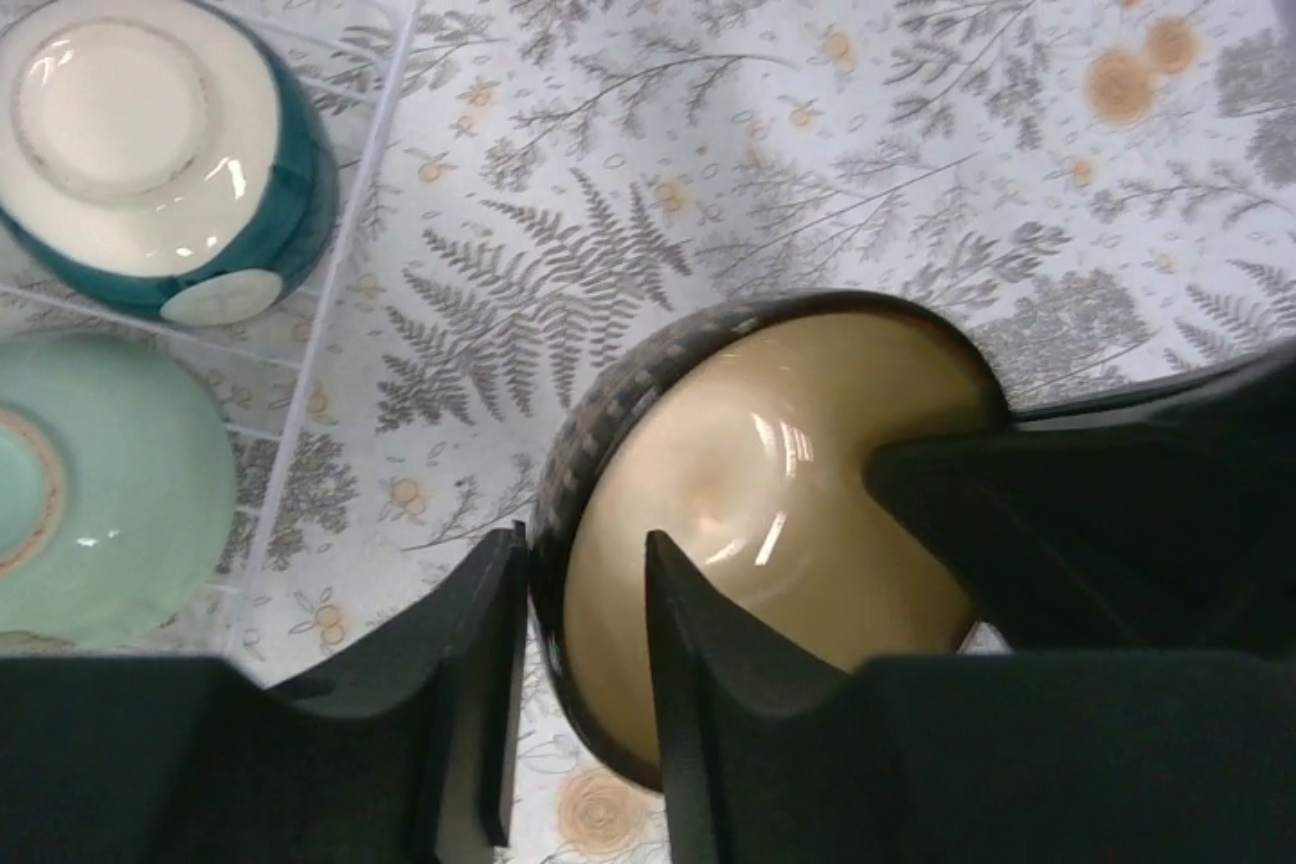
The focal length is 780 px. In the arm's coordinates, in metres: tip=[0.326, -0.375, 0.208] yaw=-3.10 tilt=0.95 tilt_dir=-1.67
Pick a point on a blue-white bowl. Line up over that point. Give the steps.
Blue-white bowl: pixel (148, 134)
Spot straight below the gripper: (582, 537)
Error right in the image ≈ -0.116 m
Error up in the image ≈ 0.118 m
Image right, in the arm's axes = (cos(yaw), sin(yaw)) = (cos(-3.10), sin(-3.10)) = (-0.999, -0.042)
Image up, in the arm's axes = (-sin(yaw), cos(yaw)) = (0.042, -0.999)
Move = error right × image right + error up × image up = -0.116 × (-0.999, -0.042) + 0.118 × (0.042, -0.999) = (0.121, -0.113) m
New position = tip + move = (0.326, -0.375) + (0.121, -0.113) = (0.447, -0.488) m
Distance to move = √(0.121² + (-0.113)²) = 0.166 m
Lined up to begin with (within 0.02 m)? 0.166 ≥ 0.02, so no
